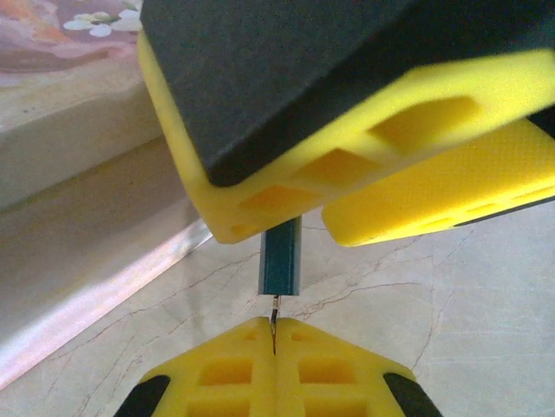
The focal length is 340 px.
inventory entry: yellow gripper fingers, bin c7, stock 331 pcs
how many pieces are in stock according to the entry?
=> 331 pcs
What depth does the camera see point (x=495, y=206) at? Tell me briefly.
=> Looks like 7.8 cm.
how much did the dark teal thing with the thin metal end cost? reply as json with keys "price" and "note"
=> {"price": null, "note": "can't tell the price from a photo"}
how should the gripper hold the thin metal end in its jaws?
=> gently, without bending it
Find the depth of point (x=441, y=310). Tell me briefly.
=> Roughly 13.8 cm from the viewpoint.
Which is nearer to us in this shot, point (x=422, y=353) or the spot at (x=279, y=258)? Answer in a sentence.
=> Pretty sure it's the spot at (x=279, y=258).
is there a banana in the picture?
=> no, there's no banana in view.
